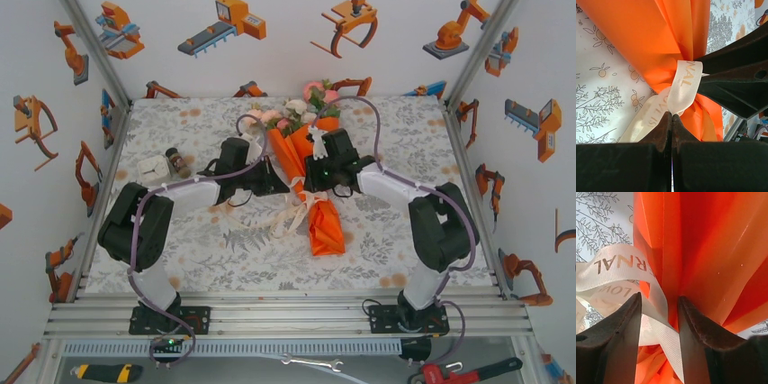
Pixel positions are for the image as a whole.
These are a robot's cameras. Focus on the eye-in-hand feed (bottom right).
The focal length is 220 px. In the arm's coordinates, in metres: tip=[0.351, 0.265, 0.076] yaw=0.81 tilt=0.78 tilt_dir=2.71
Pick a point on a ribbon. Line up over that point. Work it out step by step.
Ribbon: pixel (622, 264)
Where the gripper would land: (659, 299)
Error right in the picture ~ -0.013 m
Error up in the picture ~ 0.027 m
Picture right, in the arm's axes = (cos(yaw), sin(yaw)) = (cos(0.81), sin(0.81)) = (0.689, 0.724)
Picture up, in the arm's axes = (-sin(yaw), cos(yaw)) = (-0.724, 0.689)
Move = error right * picture right + error up * picture up = -0.013 * (0.689, 0.724) + 0.027 * (-0.724, 0.689) = (-0.029, 0.009) m
New position = tip + move = (0.351, 0.265) + (-0.029, 0.009) = (0.322, 0.274) m
Length of the move = sqrt((-0.029)**2 + 0.009**2) = 0.030 m
Lined up before the move (within 0.02 m)? 0.030 >= 0.02, so no
